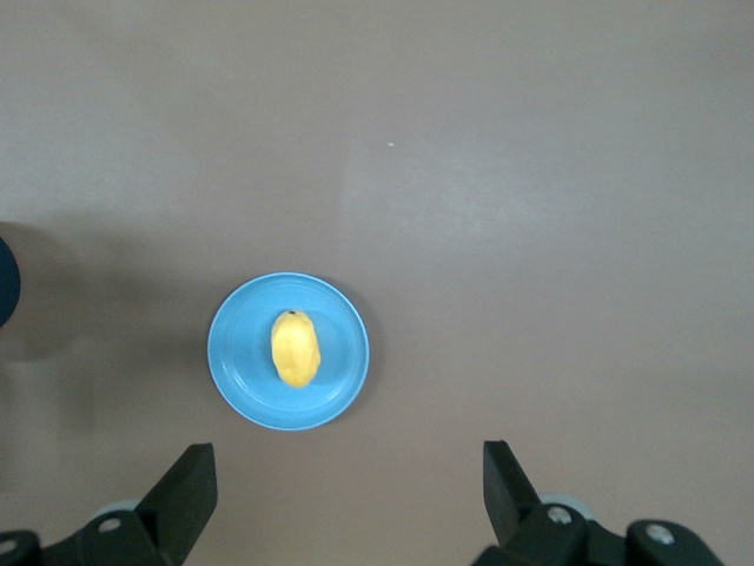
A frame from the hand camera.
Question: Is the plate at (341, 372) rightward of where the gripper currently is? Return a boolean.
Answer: False

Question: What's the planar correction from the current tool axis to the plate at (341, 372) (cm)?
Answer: 3.4 cm to the left; 9.7 cm down

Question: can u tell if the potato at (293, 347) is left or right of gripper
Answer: Left

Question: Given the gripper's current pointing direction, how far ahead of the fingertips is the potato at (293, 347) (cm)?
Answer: 34.9 cm

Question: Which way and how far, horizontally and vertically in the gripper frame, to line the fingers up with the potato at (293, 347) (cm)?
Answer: 8.3 cm to the left; 5.1 cm down

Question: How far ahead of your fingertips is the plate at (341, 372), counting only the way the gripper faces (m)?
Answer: 0.404 m

